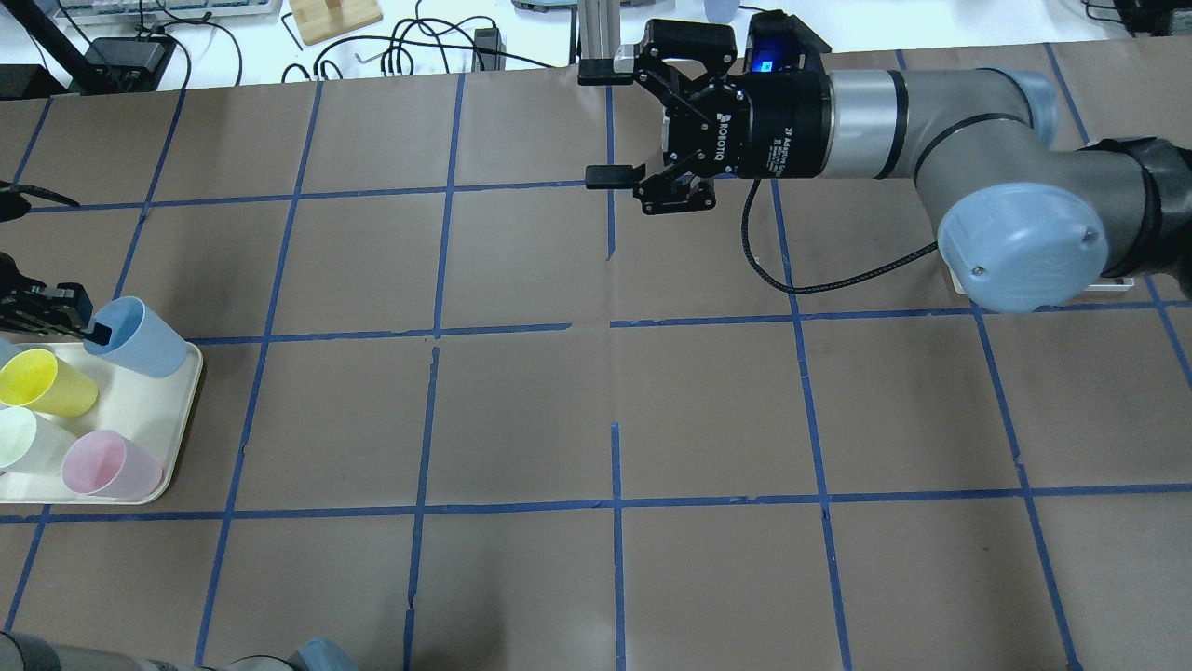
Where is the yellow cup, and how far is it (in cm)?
(32, 378), 84.4 cm
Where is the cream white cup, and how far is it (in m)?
(30, 442), 0.778 m
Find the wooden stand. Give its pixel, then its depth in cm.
(316, 20), 126.0 cm
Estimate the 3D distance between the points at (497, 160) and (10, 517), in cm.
79.0
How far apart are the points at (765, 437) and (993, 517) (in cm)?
27.0
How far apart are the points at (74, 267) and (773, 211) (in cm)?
104.8
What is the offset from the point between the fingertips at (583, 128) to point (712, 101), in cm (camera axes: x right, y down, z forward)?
9.0, -0.8, -3.5
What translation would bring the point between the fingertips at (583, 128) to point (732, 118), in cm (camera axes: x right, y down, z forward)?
10.5, 0.2, -2.7
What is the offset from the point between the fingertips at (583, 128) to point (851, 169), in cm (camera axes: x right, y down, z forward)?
19.1, 3.6, -2.3
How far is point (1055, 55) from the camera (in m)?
1.04
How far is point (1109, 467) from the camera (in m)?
0.77
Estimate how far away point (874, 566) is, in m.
0.74
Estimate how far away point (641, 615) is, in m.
0.73
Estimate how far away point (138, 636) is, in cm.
75.1
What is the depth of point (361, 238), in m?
0.96
